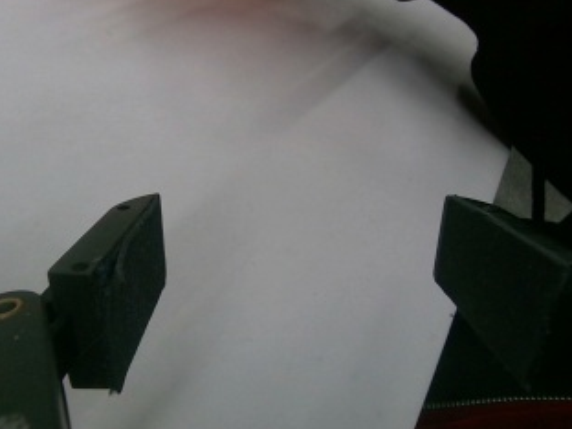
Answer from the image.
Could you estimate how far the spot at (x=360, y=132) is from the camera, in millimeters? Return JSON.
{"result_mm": 264}
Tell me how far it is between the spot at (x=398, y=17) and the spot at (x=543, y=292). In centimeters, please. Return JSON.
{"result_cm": 35.2}
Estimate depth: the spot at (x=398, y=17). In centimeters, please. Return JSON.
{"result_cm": 36.4}
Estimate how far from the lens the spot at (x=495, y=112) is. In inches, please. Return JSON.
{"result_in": 12.7}
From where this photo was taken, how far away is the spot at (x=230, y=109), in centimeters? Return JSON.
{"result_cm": 22.9}
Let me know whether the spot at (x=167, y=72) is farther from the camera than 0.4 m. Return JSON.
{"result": false}
